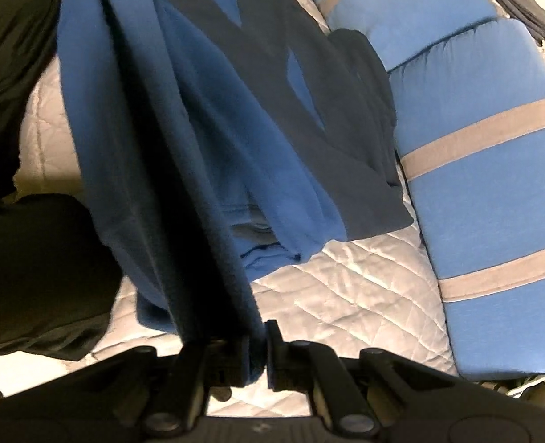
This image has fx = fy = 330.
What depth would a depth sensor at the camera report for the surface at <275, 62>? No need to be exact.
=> roughly 45 cm
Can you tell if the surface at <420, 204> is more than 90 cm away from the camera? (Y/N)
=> N
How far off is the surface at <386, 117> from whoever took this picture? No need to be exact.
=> roughly 49 cm
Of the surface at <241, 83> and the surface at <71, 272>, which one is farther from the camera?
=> the surface at <241, 83>
